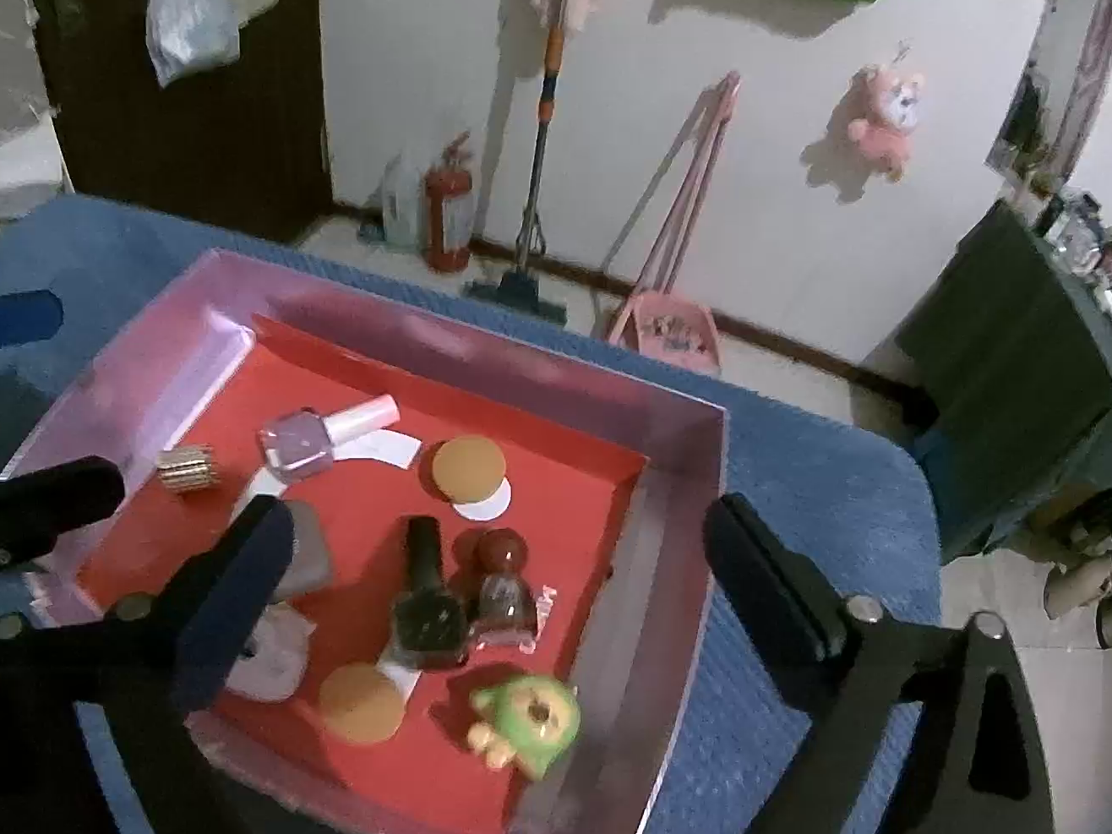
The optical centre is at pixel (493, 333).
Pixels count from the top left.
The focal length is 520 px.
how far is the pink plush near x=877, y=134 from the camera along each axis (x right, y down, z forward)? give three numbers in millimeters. 804, -460, 804
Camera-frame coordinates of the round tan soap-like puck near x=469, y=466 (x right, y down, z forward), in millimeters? -14, 59, 263
